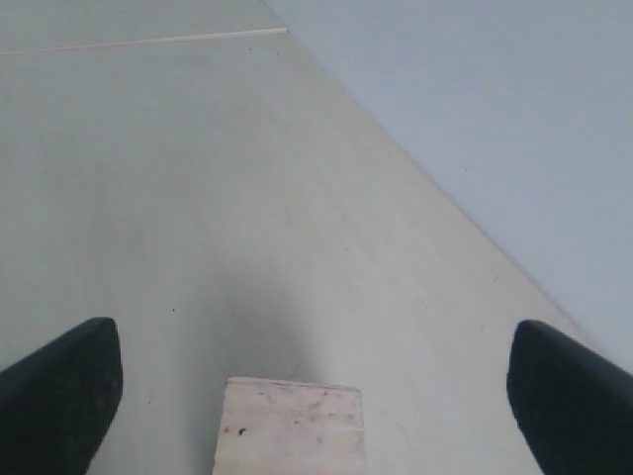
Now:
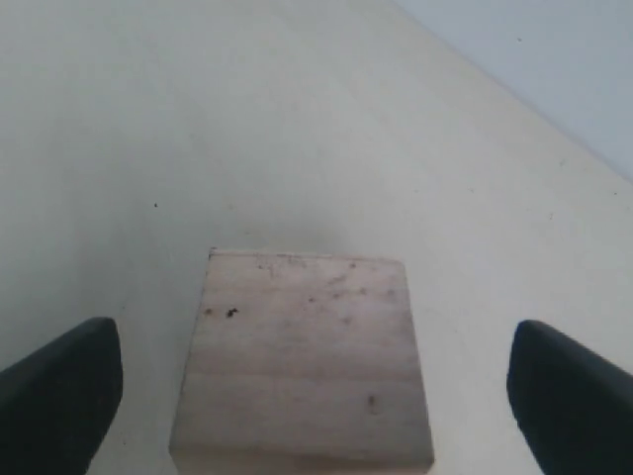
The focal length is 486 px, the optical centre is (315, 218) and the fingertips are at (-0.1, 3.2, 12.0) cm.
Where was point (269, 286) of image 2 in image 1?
[267, 409]
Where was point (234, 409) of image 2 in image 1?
out of view
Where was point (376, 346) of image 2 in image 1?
[338, 460]
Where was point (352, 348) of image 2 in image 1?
[323, 462]
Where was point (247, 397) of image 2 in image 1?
out of view
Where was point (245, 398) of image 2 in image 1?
out of view
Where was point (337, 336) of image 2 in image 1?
[313, 452]
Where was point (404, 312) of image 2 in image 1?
[359, 433]
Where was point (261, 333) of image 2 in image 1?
[262, 449]
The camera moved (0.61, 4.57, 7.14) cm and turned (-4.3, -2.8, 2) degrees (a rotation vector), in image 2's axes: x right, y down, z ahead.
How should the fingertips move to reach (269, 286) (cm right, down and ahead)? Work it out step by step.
Match in image 1: (267, 409)
Lens distortion: small
Corrected for the turn = (267, 409) rotated by (4.3, 2.8, -2) degrees = (298, 369)
Disparity in y = 369 - 286 = 83 px
Pixels from centre = 369 - 218 = 151 px
Depth = (focal length * move down - pixels from centre * move ahead) / disparity = (486 * 4.57 - 151 * 7.14) / 83 = (2221.02 - 1078.14) / 83 = 1142.88 / 83 = 13.8 cm
Right of the camera = (x - centre x) * depth / focal length = (269 - 315) * 13.8 / 486 = -1.3 cm
Down from the camera = (y - centre y) * depth / focal length = (286 - 218) * 13.8 / 486 = 1.9 cm
From the fingertips = (right, down, depth) - fingertips = (-1.3, 1.9, 13.8) - (-0.1, 3.2, 12.0) = (-1.2, -1.3, 1.8) cm
Between the fingers? no
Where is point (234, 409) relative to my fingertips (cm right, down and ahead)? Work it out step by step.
Match in image 1: out of view, so can't triangulate
Depth ≈ 12.2 cm
Right of the camera = (x - centre x) * depth / focal length = (234 - 315) * 12.2 / 486 = -2.0 cm
Down from the camera = (y - centre y) * depth / focal length = (409 - 218) * 12.2 / 486 = 4.8 cm
From the fingertips = (right, down, depth) - fingertips = (-2.0, 4.8, 12.2) - (-0.1, 3.2, 12.0) = (-1.9, 1.6, 0.2) cm
Between the fingers? maybe
